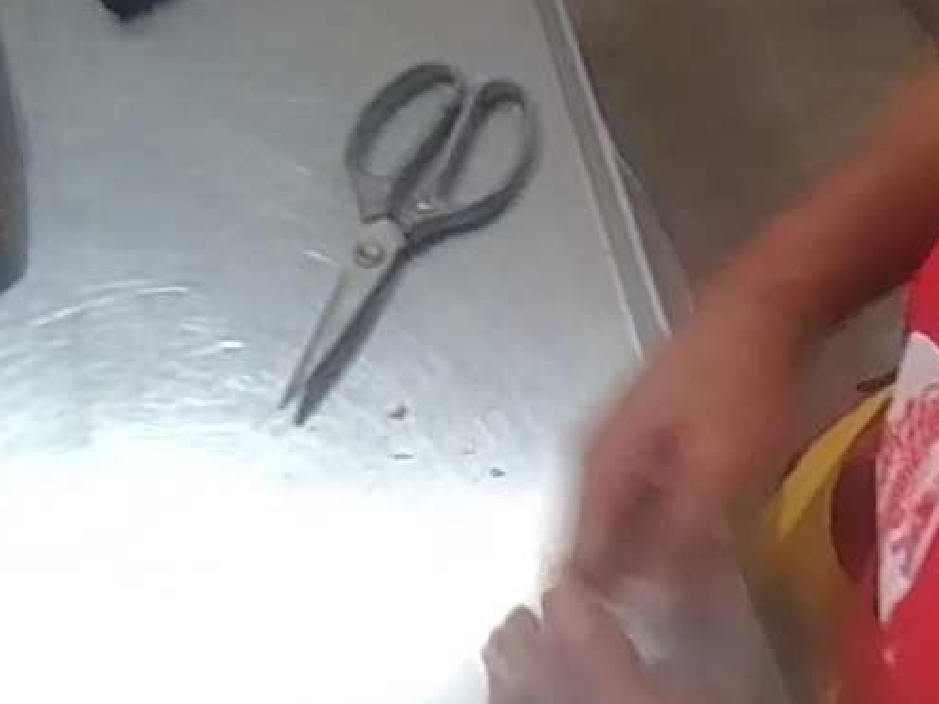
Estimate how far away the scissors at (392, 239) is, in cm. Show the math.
Edges: (538, 127), (278, 404)
True size across the line of sight ≈ 18.9 cm
Apparent size = √((538 − 278)² + (404 − 127)²) = 380 px
Focal length ≈ 1280 px
Distance = focal length × true size / apparent size = 1280 × 18.9 / 380 = 63.7 cm
